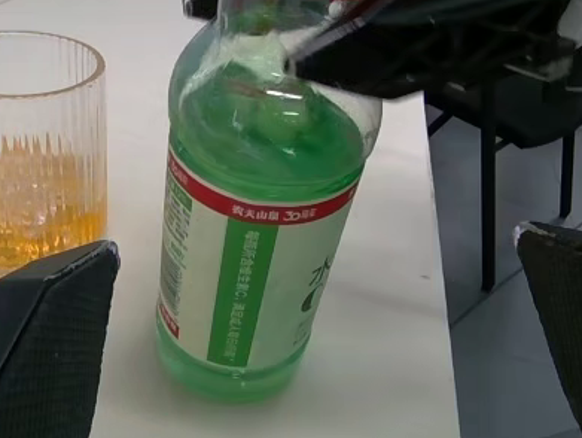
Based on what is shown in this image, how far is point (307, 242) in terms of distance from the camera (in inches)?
7.01

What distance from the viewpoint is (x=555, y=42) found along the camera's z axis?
0.164 metres

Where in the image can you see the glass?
[17,155]

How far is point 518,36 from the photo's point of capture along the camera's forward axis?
15.5 cm

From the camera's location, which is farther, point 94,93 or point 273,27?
point 94,93

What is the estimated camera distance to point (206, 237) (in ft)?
0.576

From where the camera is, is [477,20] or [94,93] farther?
[94,93]

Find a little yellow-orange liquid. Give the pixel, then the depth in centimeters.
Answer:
(26, 225), 23.4 centimeters

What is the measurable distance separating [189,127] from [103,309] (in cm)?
8.0

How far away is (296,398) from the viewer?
0.235 meters

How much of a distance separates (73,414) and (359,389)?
180 millimetres

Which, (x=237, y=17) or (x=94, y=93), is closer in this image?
(x=237, y=17)

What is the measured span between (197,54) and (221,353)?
0.103 m

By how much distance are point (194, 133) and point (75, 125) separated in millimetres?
88

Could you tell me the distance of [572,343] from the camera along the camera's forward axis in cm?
8.7

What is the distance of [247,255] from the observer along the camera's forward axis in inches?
6.91

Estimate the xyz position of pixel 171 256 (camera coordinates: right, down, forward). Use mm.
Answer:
(-40, 12, 193)

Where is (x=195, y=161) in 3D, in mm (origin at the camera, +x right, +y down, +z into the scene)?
(-27, -16, 164)

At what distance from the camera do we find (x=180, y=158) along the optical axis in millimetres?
169
